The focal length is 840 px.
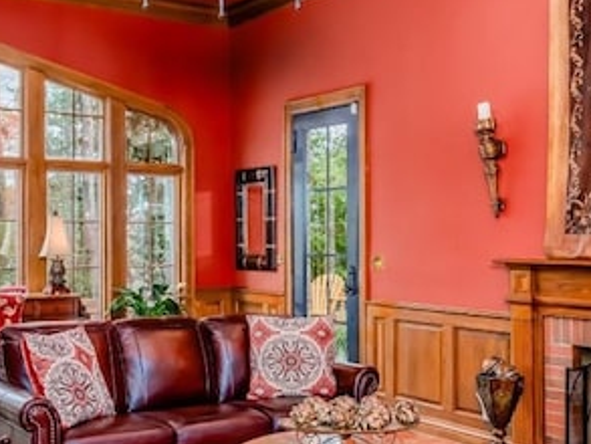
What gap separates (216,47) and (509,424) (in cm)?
443

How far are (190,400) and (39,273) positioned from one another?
8.69ft

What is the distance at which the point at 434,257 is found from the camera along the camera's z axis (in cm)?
565

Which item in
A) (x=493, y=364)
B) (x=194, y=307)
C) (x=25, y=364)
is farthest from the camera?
(x=194, y=307)

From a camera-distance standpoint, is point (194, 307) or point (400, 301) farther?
point (194, 307)

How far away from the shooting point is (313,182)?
22.3 feet

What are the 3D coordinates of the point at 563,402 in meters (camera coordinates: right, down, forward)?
(1.48, 1.00, 4.71)

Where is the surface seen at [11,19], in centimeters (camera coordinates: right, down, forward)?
(-227, -161, 662)

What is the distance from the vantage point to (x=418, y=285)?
576 centimetres

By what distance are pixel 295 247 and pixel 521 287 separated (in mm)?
2430

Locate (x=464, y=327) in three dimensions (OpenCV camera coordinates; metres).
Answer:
(1.08, 0.68, 5.39)

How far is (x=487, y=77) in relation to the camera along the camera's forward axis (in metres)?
5.31

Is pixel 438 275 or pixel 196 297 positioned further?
pixel 196 297

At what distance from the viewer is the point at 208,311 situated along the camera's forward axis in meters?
7.60

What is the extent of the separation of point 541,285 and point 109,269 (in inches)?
147

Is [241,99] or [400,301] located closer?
[400,301]

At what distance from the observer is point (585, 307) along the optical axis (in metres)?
4.55

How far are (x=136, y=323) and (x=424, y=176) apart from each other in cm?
225

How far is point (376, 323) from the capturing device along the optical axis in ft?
20.0

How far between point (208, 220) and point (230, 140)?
79 centimetres

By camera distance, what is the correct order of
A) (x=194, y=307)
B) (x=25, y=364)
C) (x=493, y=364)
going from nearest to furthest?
1. (x=25, y=364)
2. (x=493, y=364)
3. (x=194, y=307)

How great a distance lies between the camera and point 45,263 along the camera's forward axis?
670cm

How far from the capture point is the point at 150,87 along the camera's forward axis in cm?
735
